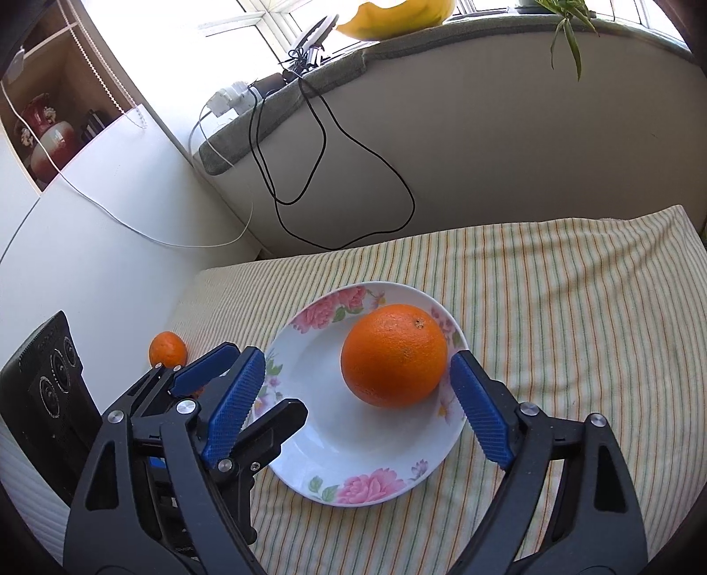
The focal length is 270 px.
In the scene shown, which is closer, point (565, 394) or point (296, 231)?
point (565, 394)

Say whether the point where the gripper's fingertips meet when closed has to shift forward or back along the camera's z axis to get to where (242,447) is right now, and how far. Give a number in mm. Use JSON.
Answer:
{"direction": "back", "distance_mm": 36}

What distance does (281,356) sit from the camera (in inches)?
9.02

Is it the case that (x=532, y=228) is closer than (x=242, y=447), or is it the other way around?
(x=242, y=447)

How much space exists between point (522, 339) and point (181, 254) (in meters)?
0.594

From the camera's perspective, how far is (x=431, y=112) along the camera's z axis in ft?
1.041

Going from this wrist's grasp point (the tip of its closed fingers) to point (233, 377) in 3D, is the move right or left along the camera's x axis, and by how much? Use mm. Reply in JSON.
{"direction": "left", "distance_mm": 45}

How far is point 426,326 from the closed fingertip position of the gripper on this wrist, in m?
0.042

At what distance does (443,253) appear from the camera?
0.820 feet

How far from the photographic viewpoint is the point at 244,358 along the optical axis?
9.9cm

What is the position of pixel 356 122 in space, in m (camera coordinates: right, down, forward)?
(0.001, -0.236, 0.359)

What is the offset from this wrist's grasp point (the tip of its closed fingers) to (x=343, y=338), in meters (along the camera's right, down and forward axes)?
(-0.012, 0.014, 0.102)

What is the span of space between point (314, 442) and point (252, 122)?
0.466 m

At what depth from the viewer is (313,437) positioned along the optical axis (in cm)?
18.6

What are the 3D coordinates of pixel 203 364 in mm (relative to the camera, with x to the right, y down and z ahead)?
(-103, 57, 157)

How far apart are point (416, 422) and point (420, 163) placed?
36.8 centimetres

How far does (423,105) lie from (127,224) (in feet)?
1.816

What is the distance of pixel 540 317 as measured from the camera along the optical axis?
0.169m

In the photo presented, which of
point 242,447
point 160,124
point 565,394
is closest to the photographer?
point 242,447

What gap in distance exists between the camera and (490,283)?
0.207m

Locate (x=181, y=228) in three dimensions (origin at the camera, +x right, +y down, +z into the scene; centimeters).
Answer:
(-37.4, -11.1, 49.0)

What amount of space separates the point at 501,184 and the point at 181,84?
0.734 meters

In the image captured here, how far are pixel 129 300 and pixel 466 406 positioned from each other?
55.2 centimetres

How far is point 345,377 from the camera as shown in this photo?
161 mm

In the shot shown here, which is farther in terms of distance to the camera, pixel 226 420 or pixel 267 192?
pixel 267 192

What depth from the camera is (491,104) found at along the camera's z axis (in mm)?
278

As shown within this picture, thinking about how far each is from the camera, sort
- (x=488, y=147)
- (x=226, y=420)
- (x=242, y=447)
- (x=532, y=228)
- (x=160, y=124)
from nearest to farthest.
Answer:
(x=226, y=420), (x=242, y=447), (x=532, y=228), (x=488, y=147), (x=160, y=124)
